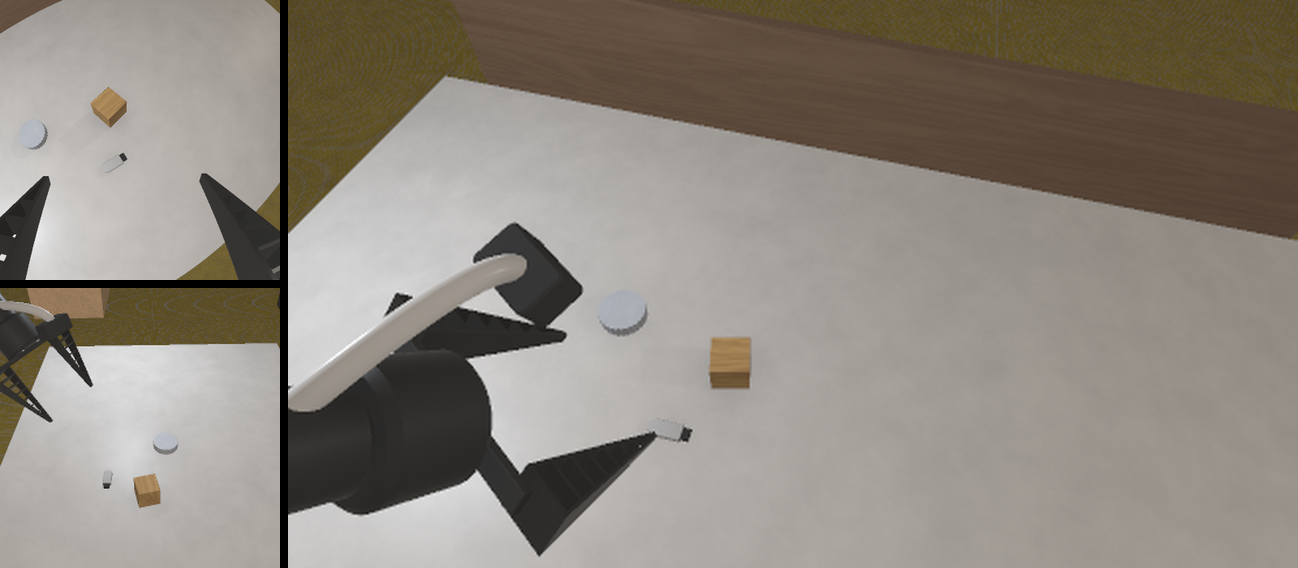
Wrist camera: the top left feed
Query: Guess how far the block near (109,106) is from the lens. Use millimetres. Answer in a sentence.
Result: The block near (109,106) lies at roughly 313 millimetres from the camera.
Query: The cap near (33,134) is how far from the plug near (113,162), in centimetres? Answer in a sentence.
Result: The plug near (113,162) and the cap near (33,134) are 15.8 centimetres apart.
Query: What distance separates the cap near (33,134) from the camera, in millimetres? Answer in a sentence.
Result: The camera is separated from the cap near (33,134) by 317 millimetres.
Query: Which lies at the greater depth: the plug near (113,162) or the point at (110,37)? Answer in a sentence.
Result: For the plug near (113,162) versus the point at (110,37), the deeper object is the point at (110,37).
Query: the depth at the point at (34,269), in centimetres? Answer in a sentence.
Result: The point at (34,269) sits 26.5 centimetres from the camera.
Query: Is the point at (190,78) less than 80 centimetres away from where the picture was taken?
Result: Yes.
